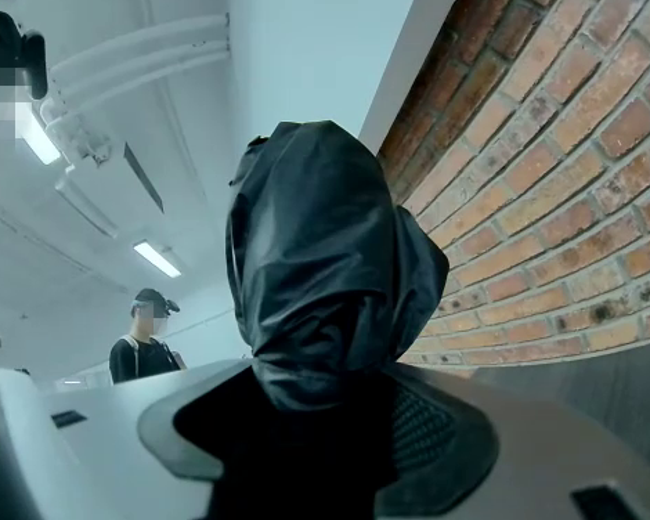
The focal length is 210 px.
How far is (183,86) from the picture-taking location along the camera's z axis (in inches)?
46.43

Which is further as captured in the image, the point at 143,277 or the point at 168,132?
the point at 143,277

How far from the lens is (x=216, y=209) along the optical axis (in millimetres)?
2723

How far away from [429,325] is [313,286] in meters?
0.73

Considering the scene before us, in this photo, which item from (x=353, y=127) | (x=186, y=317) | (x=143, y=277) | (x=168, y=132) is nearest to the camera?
(x=353, y=127)

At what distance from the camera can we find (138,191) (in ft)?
5.50

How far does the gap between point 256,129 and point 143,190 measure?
160.9 cm

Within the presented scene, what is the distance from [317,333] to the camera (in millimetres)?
71

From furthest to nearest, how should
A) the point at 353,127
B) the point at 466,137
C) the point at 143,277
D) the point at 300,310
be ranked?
the point at 143,277, the point at 353,127, the point at 466,137, the point at 300,310

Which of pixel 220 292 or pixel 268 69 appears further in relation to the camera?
pixel 220 292

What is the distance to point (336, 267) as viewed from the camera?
76mm

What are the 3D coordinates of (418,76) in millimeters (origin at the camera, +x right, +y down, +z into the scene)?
(220, -421, 369)

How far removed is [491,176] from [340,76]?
40.3 centimetres

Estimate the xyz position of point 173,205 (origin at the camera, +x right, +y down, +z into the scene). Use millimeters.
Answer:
(-1893, -693, 2208)

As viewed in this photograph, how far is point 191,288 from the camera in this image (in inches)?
151.71

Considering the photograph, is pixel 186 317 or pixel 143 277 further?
pixel 186 317

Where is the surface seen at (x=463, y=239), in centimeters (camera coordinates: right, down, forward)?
(33.8, -4.9, 45.8)

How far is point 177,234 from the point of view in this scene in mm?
2681

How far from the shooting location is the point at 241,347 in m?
3.61

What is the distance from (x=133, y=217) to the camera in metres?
1.90

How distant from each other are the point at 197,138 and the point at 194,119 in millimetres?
217

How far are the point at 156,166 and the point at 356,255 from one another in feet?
8.34

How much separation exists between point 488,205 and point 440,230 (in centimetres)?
14.9
